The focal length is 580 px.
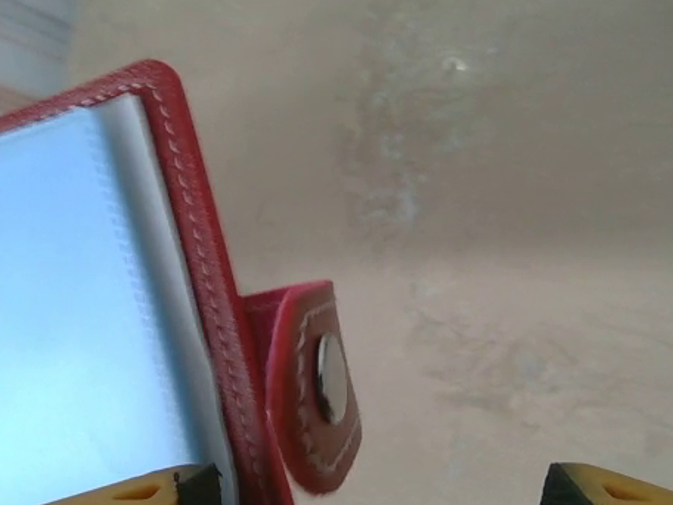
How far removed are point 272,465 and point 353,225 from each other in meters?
0.25

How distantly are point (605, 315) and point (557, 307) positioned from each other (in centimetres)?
2.1

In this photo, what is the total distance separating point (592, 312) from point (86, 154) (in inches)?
7.92

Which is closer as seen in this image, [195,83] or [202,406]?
[202,406]

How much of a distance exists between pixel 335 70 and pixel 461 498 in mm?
260

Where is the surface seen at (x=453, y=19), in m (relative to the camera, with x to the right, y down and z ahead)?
(0.063, -0.124, 0.311)

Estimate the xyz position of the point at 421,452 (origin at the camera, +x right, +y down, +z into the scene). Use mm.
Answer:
(41, 96, 274)

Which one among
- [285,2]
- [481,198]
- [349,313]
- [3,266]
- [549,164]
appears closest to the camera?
[3,266]

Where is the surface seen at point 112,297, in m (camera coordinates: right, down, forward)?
(-0.036, 0.007, 0.096)

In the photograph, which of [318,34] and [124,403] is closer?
[124,403]

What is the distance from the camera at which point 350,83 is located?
358mm

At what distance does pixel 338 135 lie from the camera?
35.7 centimetres

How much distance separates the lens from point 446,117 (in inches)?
11.88

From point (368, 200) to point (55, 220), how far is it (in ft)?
0.79

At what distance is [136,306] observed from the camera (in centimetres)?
9.5

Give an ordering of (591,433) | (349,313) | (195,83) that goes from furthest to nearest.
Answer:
(195,83)
(349,313)
(591,433)

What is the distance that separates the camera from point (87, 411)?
0.10 m

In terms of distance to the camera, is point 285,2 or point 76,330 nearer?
point 76,330

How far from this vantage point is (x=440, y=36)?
315 millimetres

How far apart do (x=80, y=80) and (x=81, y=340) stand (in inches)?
25.62

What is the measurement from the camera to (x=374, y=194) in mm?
327

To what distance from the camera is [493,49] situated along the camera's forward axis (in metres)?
0.29

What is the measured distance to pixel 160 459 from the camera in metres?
0.10
